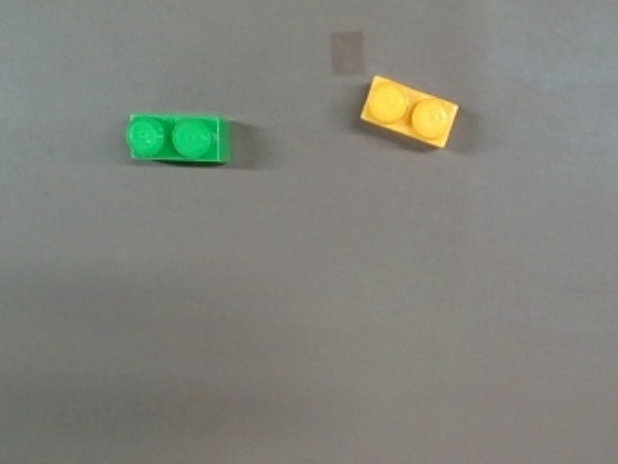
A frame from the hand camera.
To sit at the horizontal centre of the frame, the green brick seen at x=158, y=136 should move right.
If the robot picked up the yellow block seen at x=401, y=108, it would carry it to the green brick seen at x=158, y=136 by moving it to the left in the frame.
